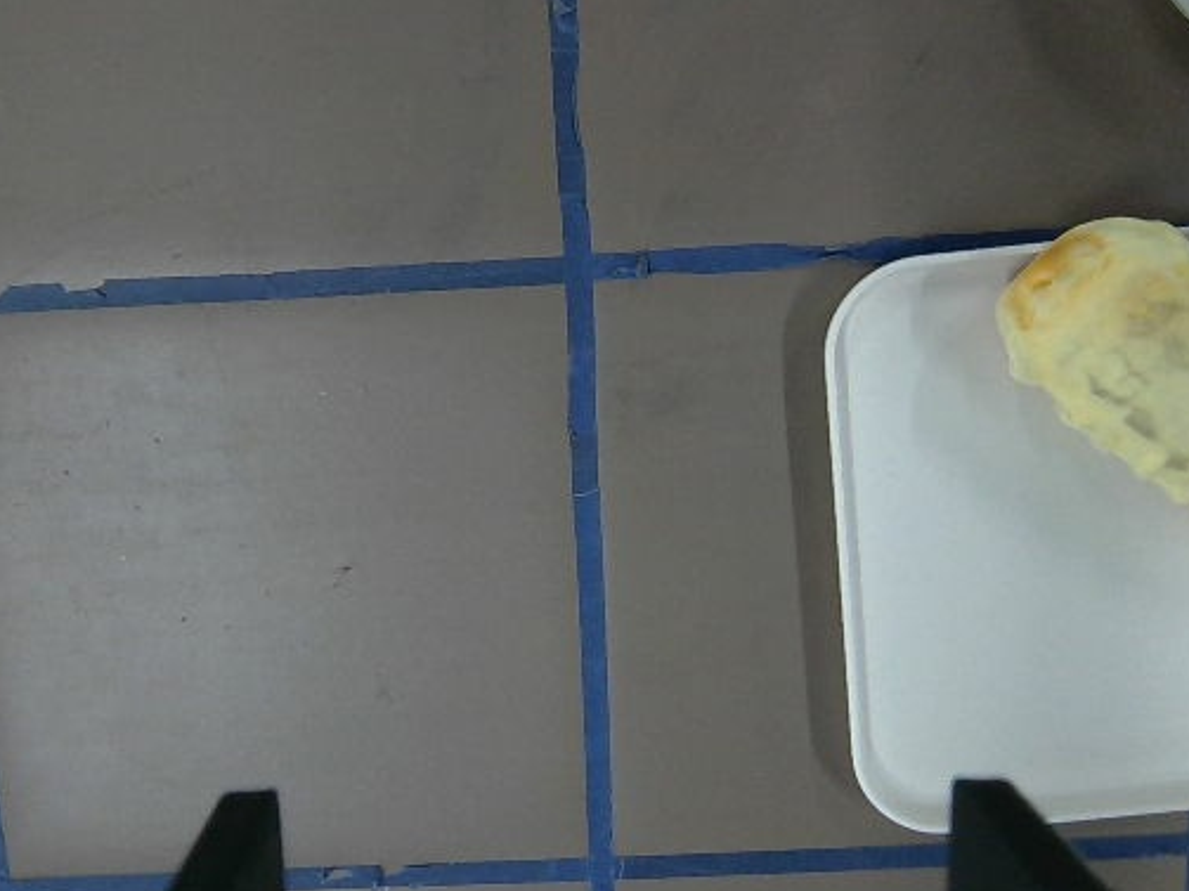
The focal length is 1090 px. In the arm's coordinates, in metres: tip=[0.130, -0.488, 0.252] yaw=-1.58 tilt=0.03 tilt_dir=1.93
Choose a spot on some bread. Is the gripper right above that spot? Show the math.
Bread: pixel (1154, 358)
Spot straight below the gripper: (583, 494)
Offset right in the image ≈ 0.187 m
Offset up in the image ≈ 0.053 m
Image right, in the arm's axes = (cos(yaw), sin(yaw)) = (cos(-1.58), sin(-1.58)) = (-0.009, -1.000)
Image up, in the arm's axes = (-sin(yaw), cos(yaw)) = (1.000, -0.009)
Move = offset right · image right + offset up · image up = 0.187 · (-0.009, -1.000) + 0.053 · (1.000, -0.009) = (0.051, -0.187) m
Goal = tip + move = (0.130, -0.488) + (0.051, -0.187) = (0.181, -0.675) m
Length of the move = √(0.051² + (-0.187)²) = 0.194 m
Lined up (within 0.02 m)? 0.194 ≥ 0.02, so no
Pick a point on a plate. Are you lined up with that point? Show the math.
Plate: pixel (1055, 634)
Spot straight below the gripper: (583, 494)
Offset right in the image ≈ 0.181 m
Offset up in the image ≈ -0.055 m
Image right, in the arm's axes = (cos(yaw), sin(yaw)) = (cos(-1.58), sin(-1.58)) = (-0.009, -1.000)
Image up, in the arm's axes = (-sin(yaw), cos(yaw)) = (1.000, -0.009)
Move = offset right · image right + offset up · image up = 0.181 · (-0.009, -1.000) + (-0.055) · (1.000, -0.009) = (-0.057, -0.181) m
Goal = tip + move = (0.130, -0.488) + (-0.057, -0.181) = (0.073, -0.669) m
Length of the move = √((-0.057)² + (-0.181)²) = 0.190 m
Lined up (within 0.02 m)? 0.190 ≥ 0.02, so no
